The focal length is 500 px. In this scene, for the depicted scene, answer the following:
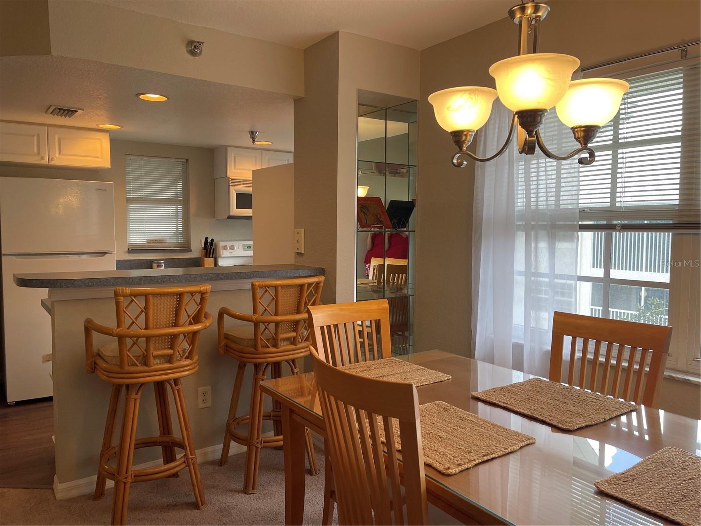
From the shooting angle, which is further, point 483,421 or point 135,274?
point 135,274

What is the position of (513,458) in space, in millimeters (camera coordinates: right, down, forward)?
(381, 457, 1172)

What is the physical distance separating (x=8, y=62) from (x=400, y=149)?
2.15m

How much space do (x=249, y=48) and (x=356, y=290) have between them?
1.54 m

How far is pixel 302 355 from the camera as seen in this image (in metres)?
2.54

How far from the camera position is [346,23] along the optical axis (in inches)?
107

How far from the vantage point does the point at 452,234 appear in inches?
120

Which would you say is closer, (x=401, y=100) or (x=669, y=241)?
(x=669, y=241)

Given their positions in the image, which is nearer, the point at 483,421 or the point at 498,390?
the point at 483,421

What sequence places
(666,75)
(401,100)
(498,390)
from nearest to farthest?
(498,390), (666,75), (401,100)

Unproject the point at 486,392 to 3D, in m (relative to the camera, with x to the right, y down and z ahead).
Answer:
(0.44, 0.42, 1.63)

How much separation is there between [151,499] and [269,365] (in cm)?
83

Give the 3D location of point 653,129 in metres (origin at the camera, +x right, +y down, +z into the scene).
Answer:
(1.29, -0.57, 2.14)

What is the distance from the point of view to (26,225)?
12.6 feet

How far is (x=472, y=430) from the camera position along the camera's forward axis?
1.31 meters

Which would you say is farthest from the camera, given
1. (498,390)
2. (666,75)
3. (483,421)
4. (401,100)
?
(401,100)

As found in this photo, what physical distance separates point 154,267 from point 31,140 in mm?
1517

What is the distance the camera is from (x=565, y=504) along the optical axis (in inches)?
38.5

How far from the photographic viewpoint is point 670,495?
998mm

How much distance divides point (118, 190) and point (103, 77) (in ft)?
8.00

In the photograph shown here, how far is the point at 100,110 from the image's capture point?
3.53m

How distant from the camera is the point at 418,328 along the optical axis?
10.9 ft

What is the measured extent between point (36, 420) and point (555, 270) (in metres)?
3.52
